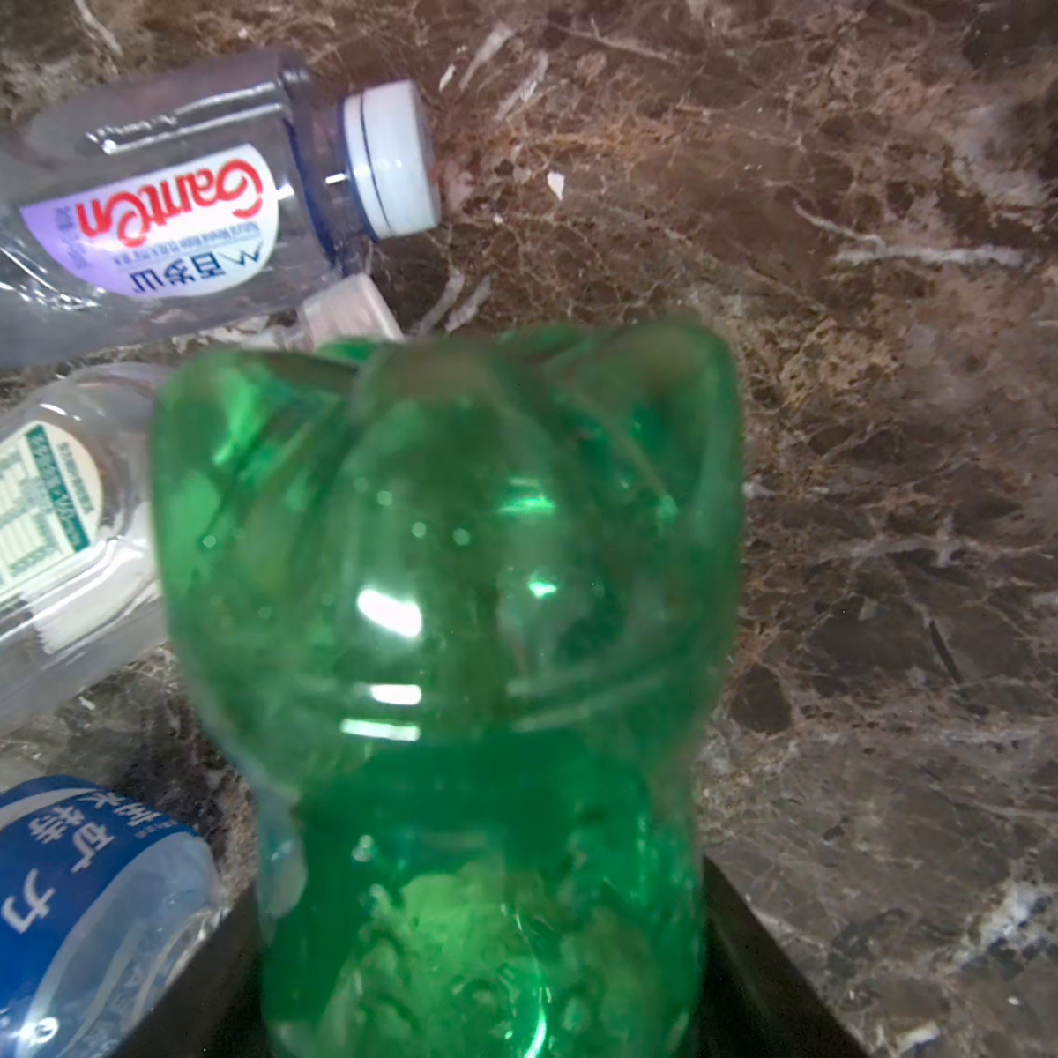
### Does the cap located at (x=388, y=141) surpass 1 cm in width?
Yes.

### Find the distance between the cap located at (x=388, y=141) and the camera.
14.5 cm.

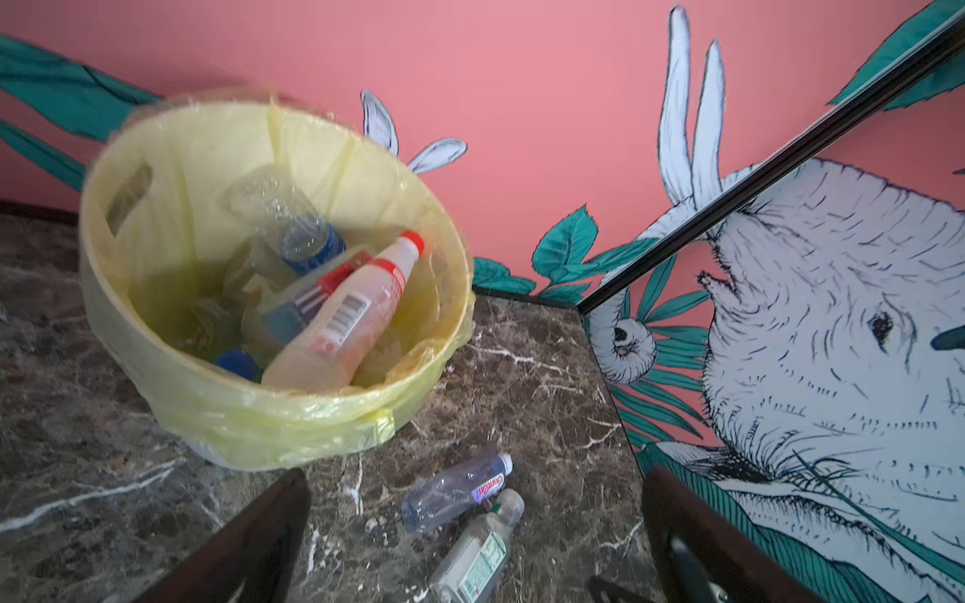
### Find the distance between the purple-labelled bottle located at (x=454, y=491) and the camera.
46.5 cm.

